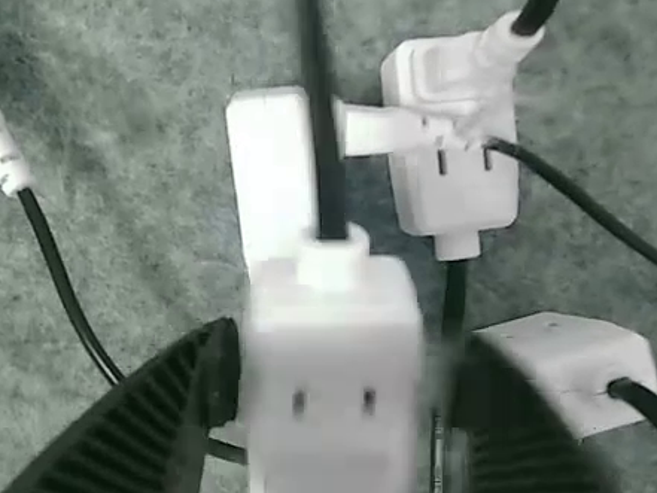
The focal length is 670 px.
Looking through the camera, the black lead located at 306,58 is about 0.18 metres away.
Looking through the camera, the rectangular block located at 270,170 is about 0.15 metres away.
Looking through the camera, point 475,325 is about 0.19 metres away.
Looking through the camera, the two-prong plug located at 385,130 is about 0.16 metres away.
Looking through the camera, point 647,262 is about 0.20 metres away.
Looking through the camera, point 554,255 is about 0.20 metres away.
